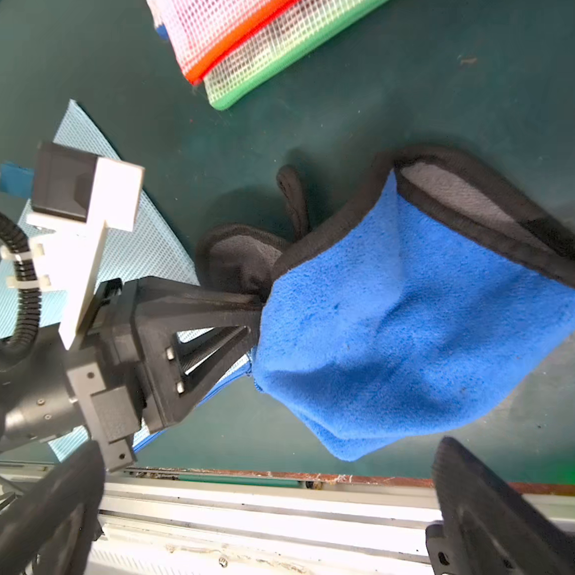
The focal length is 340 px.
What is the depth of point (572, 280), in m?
0.151
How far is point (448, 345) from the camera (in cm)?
17.7
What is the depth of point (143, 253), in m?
0.281
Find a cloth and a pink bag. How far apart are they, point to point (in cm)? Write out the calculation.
Cloth: at (396, 339), depth ≈ 18.8 cm
Pink bag: at (220, 12), depth ≈ 19.1 cm
Difference in the image plane ≈ 20.0 cm
Depth difference = 19.1 - 18.8 = 0.3 cm
Distance = √(difference in the image plane² + depth difference²) = √(20.0² + 0.3²) = 20.0 cm
